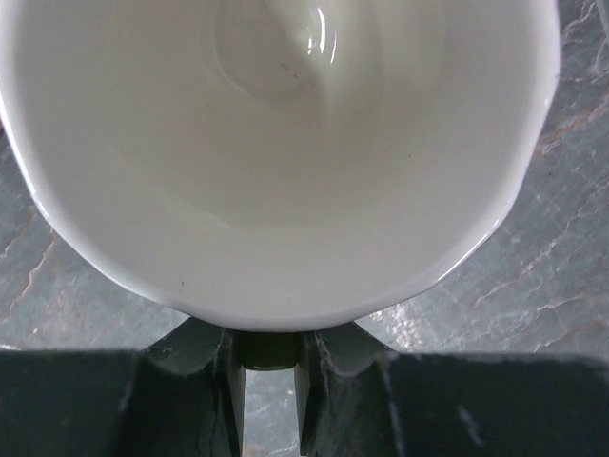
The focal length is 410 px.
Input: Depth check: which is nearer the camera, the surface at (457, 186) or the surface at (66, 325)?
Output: The surface at (457, 186)
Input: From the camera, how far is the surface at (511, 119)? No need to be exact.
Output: 9cm
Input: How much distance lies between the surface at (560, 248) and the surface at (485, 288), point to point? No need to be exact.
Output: 4cm
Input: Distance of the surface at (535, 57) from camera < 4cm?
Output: Nope
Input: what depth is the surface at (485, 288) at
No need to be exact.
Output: 23cm
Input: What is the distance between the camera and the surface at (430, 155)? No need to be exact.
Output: 10cm
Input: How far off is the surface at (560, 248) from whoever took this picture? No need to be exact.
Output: 22cm
